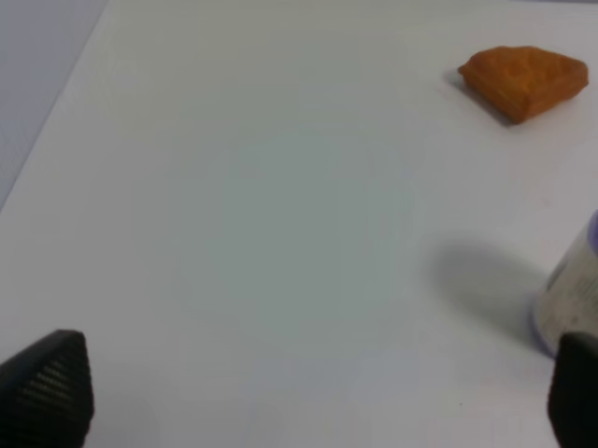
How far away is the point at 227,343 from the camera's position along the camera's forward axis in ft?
1.275

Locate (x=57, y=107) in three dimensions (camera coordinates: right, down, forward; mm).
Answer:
(-234, -113, 541)

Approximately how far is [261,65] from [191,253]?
235 mm

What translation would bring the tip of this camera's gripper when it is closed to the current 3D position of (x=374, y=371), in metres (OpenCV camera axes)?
(0.043, 0.065, 0.251)

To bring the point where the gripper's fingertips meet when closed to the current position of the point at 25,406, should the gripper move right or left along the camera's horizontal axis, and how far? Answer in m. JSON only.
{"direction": "left", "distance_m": 0.050}

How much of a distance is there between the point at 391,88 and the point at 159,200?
247 millimetres

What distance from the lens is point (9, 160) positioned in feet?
1.590

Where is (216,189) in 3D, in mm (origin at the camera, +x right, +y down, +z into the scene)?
(-73, -32, 473)

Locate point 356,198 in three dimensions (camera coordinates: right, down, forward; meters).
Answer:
(0.043, -0.024, 0.465)

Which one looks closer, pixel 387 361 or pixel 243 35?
pixel 387 361

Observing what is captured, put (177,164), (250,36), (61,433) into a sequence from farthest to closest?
(250,36), (177,164), (61,433)

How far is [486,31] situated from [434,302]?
343 millimetres

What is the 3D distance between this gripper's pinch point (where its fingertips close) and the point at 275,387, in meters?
0.258

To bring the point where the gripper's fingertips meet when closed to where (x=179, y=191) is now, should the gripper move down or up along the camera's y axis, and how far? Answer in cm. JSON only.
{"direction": "up", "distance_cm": 5.9}

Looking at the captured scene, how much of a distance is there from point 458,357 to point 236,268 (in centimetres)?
16.9

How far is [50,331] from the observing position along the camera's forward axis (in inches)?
15.63

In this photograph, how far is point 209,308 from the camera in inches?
15.94

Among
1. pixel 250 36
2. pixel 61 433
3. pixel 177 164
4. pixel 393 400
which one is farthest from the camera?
pixel 250 36

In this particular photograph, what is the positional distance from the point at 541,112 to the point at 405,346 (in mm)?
271

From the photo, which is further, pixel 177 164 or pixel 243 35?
pixel 243 35

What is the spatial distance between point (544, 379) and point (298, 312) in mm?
167

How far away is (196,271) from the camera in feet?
1.390

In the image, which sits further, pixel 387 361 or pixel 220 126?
pixel 220 126

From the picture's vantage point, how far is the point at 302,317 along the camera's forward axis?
15.70 inches

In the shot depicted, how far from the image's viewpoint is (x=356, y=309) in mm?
402

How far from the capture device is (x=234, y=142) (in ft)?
1.664

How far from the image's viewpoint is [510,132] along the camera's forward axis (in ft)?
1.677
